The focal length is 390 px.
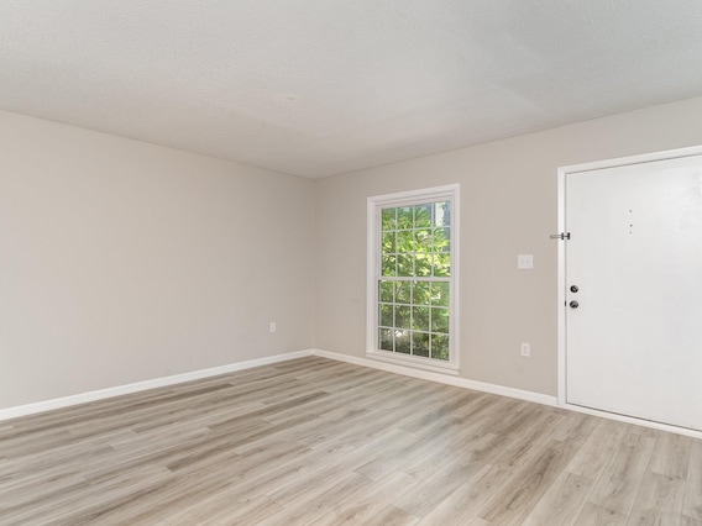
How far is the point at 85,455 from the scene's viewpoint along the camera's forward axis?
2.54m

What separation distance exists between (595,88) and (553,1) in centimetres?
116

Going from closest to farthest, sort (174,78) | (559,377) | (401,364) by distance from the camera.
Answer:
(174,78)
(559,377)
(401,364)

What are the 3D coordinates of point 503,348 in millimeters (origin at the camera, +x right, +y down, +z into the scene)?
(1495, 843, 3875)

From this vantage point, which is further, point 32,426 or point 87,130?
point 87,130

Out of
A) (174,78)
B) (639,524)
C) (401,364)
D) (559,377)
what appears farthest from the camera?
(401,364)

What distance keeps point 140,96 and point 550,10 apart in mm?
2740

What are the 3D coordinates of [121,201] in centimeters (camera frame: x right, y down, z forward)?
(-225, -60, 383)

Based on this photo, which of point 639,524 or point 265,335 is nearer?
point 639,524

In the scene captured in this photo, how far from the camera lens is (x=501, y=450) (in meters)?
2.66

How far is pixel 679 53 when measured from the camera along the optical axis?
7.67 feet

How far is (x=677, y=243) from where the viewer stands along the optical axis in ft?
9.85

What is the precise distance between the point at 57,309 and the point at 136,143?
5.71 feet

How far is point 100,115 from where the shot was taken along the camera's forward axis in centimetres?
327

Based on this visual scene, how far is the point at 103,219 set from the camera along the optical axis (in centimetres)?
371

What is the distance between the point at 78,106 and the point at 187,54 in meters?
1.40

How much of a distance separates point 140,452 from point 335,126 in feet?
9.68

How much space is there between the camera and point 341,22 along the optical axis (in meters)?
2.06

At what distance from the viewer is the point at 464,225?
418 cm

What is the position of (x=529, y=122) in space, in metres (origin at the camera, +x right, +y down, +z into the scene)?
(1.56, -1.22, 3.45)

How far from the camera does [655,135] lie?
3096 millimetres

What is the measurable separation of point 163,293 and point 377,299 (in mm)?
2502
